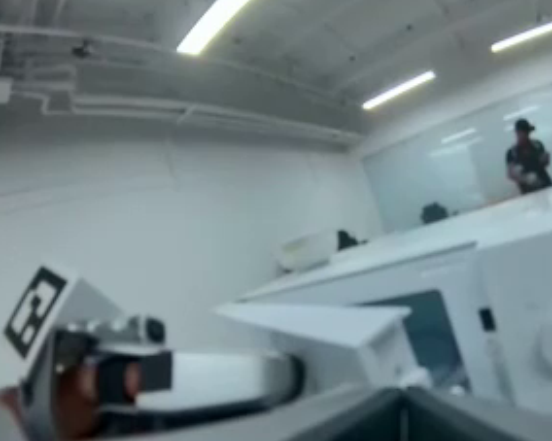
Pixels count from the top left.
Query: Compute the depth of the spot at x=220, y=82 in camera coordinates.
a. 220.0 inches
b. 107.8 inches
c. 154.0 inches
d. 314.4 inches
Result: c.
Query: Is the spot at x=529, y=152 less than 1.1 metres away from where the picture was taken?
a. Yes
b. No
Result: b.
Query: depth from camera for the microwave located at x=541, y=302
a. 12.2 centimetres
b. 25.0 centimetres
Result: a.
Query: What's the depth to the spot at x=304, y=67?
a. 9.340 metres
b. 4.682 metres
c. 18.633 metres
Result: b.
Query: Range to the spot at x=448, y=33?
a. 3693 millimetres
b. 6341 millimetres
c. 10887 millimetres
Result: a.
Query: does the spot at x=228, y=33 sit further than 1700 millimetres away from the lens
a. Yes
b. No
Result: a.
